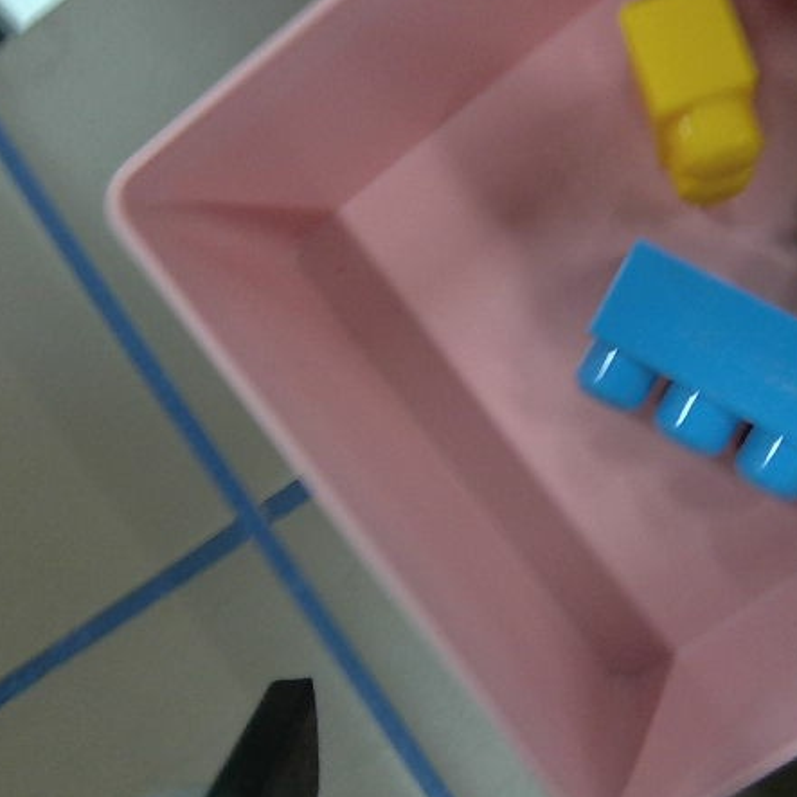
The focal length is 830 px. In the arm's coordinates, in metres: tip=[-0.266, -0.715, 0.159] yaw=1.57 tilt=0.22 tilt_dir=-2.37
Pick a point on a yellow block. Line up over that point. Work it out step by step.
Yellow block: pixel (691, 58)
Where the gripper would land: (612, 555)
Offset right in the image ≈ 0.031 m
Offset up in the image ≈ 0.164 m
Image right, in the arm's axes = (cos(yaw), sin(yaw)) = (cos(1.57), sin(1.57)) = (0.001, 1.000)
Image up, in the arm's axes = (-sin(yaw), cos(yaw)) = (-1.000, 0.001)
Move = offset right × image right + offset up × image up = 0.031 × (0.001, 1.000) + 0.164 × (-1.000, 0.001) = (-0.164, 0.031) m
Target = tip + move = (-0.266, -0.715) + (-0.164, 0.031) = (-0.430, -0.684) m
Length of the move = √((-0.164)² + 0.031²) = 0.167 m
Lined up to begin with (within 0.02 m)? 0.167 ≥ 0.02, so no
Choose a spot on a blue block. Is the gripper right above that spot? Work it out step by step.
Blue block: pixel (740, 360)
Where the gripper would land: (612, 555)
Offset right in the image ≈ 0.046 m
Offset up in the image ≈ 0.071 m
Image right, in the arm's axes = (cos(yaw), sin(yaw)) = (cos(1.57), sin(1.57)) = (0.001, 1.000)
Image up, in the arm's axes = (-sin(yaw), cos(yaw)) = (-1.000, 0.001)
Move = offset right × image right + offset up × image up = 0.046 × (0.001, 1.000) + 0.071 × (-1.000, 0.001) = (-0.071, 0.046) m
Target = tip + move = (-0.266, -0.715) + (-0.071, 0.046) = (-0.337, -0.669) m
Length of the move = √((-0.071)² + 0.046²) = 0.085 m
Lined up (within 0.02 m)? 0.085 ≥ 0.02, so no
